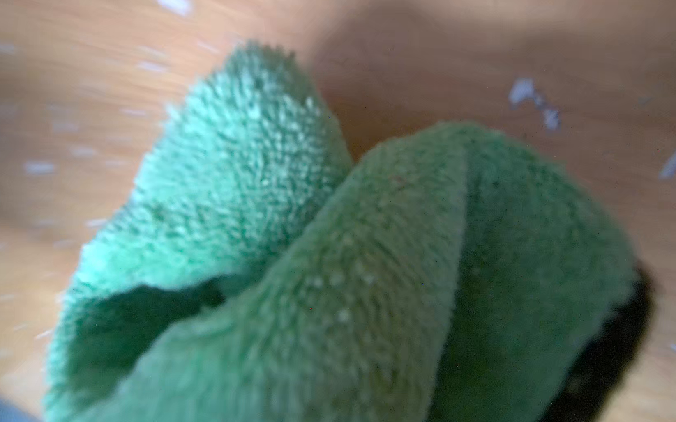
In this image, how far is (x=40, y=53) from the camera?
114 millimetres

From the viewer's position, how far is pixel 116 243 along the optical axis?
5.5 cm

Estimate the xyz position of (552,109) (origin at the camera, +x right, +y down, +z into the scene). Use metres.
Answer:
(0.059, -0.026, 0.081)

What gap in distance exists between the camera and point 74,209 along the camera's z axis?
0.137 m

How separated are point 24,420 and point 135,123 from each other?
0.977ft

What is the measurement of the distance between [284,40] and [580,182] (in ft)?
0.324

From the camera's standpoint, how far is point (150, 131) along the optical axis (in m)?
0.113

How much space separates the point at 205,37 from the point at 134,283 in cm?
8.3

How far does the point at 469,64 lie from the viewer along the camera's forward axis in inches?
3.22

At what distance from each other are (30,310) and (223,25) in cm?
22.6

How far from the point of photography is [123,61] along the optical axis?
10.6 centimetres

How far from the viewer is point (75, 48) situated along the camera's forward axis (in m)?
0.109

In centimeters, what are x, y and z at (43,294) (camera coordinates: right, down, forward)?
(-19.1, 5.1, 16.5)

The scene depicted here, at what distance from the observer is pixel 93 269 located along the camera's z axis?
2.24 inches

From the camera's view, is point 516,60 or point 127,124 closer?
point 516,60

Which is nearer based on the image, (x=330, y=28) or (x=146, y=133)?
(x=330, y=28)

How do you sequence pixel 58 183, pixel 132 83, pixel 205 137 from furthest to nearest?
1. pixel 58 183
2. pixel 132 83
3. pixel 205 137

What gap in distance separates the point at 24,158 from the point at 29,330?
0.421ft

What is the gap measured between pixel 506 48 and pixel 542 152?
0.096 ft

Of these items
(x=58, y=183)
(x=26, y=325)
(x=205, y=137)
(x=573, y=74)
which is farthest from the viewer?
(x=26, y=325)

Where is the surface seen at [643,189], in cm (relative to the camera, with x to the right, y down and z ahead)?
(8.4, -0.6, 8.2)

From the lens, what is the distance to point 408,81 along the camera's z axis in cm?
8.6

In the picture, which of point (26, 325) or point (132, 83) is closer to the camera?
point (132, 83)
